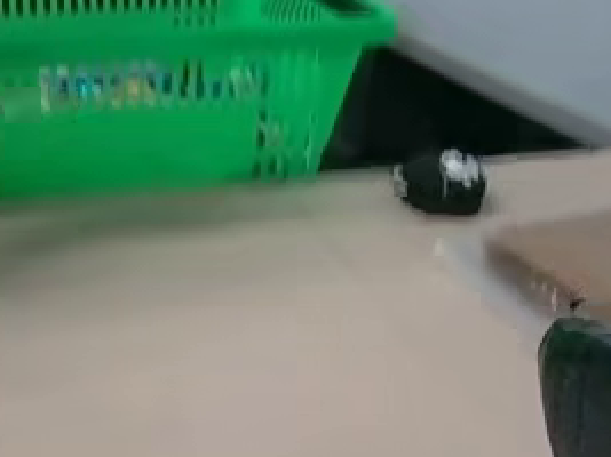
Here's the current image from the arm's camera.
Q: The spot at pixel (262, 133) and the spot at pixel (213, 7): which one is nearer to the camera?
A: The spot at pixel (262, 133)
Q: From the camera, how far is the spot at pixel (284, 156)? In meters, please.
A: 0.682m
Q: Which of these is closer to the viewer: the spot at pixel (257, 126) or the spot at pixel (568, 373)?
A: The spot at pixel (568, 373)
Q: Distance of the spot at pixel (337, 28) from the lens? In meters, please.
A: 0.643m
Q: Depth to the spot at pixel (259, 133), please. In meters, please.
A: 0.667m
